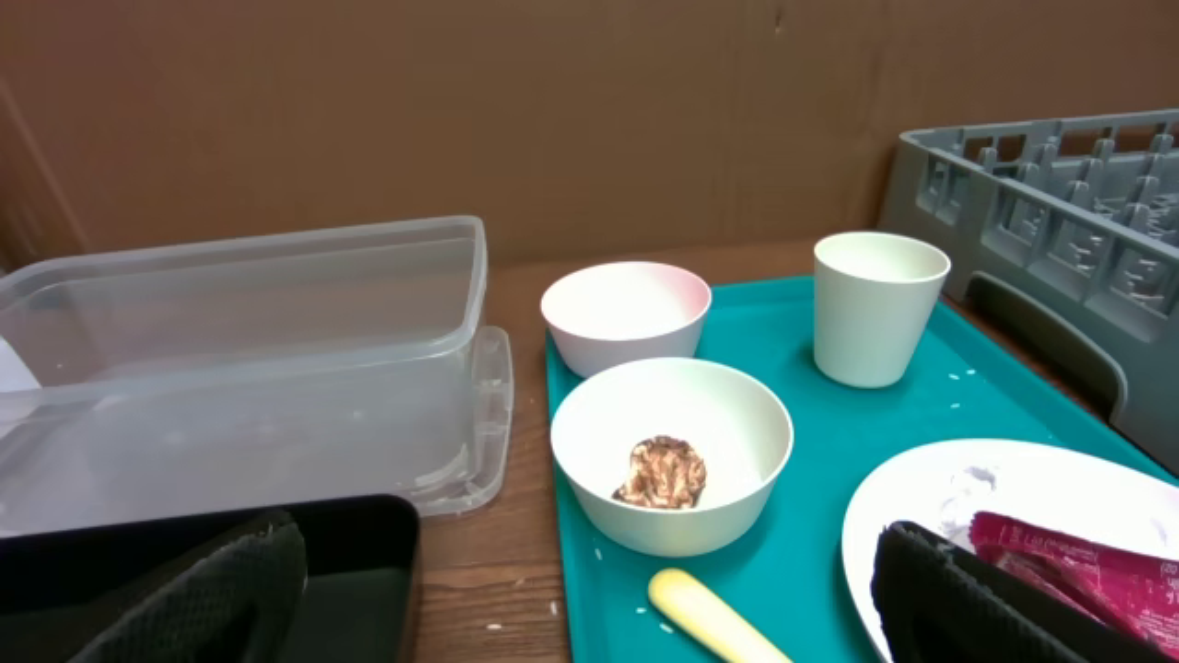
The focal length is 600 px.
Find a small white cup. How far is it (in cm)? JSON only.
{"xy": [874, 321], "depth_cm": 35.5}
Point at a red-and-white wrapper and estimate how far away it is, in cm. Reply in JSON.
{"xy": [1115, 582], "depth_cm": 21.1}
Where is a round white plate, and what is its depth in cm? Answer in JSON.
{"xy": [1041, 485], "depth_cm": 29.2}
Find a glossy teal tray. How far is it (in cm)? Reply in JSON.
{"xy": [776, 573], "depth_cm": 27.5}
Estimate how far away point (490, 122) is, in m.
0.555
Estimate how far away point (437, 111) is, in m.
0.547
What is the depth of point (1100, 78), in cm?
57.5
